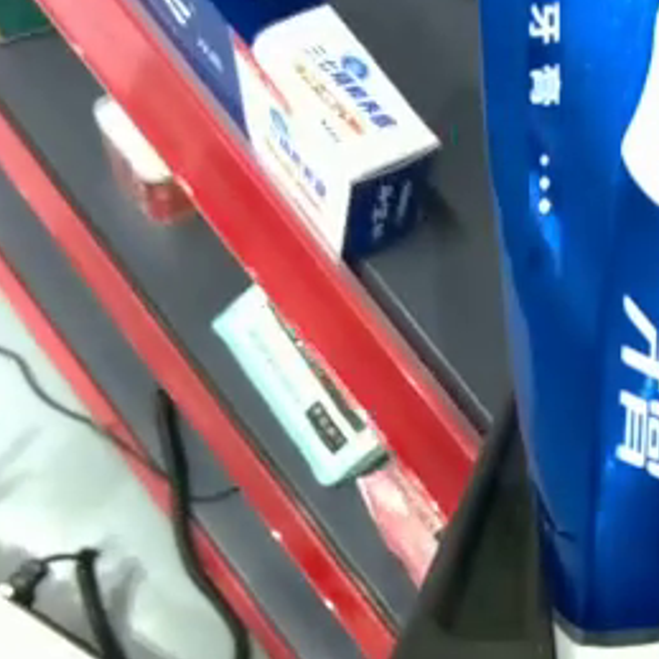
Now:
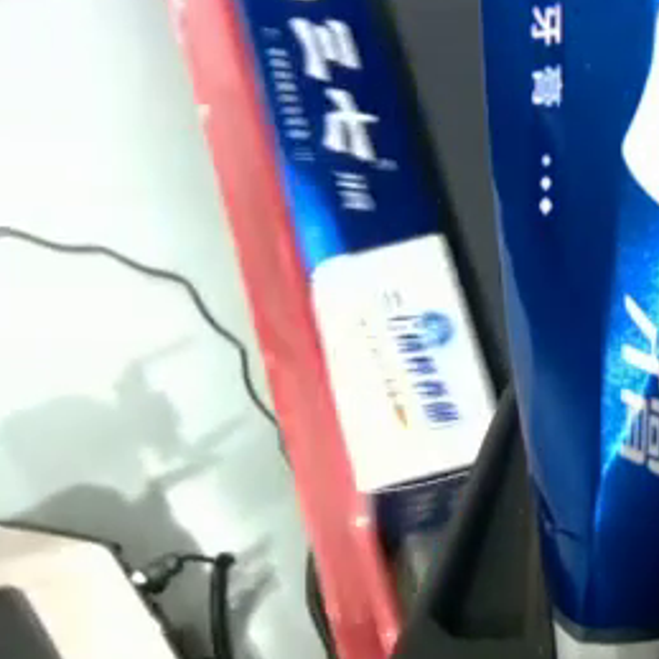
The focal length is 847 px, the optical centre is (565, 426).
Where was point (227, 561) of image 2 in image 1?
[91, 556]
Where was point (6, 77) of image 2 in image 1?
out of view
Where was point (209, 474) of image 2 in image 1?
[22, 489]
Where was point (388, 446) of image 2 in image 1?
[356, 149]
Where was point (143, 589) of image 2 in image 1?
[17, 600]
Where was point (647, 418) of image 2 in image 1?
moved
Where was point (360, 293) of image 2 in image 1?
[289, 50]
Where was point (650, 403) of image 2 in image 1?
moved
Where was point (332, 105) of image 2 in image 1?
out of view
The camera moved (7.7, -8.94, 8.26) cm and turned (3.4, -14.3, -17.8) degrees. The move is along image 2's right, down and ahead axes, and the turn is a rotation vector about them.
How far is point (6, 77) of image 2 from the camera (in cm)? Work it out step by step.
In image 1: out of view, so can't triangulate
Depth ≈ 128.5 cm
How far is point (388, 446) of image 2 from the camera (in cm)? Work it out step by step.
In image 1: (356, 149)
Lens distortion: small
Without the rotation = (356, 149) rotated by (-3.4, 14.3, 17.8) degrees = (653, 191)
Disparity in x = 653 − 388 = 265 px
Pixels from centre = 653 − 565 = 88 px
Depth = (focal length × move right − pixels from centre × move ahead) / disparity = (847 × 7.7 − 88 × 8.26) / 265 = (6521.9 − 726.88) / 265 = 5795.02 / 265 = 21.9 cm
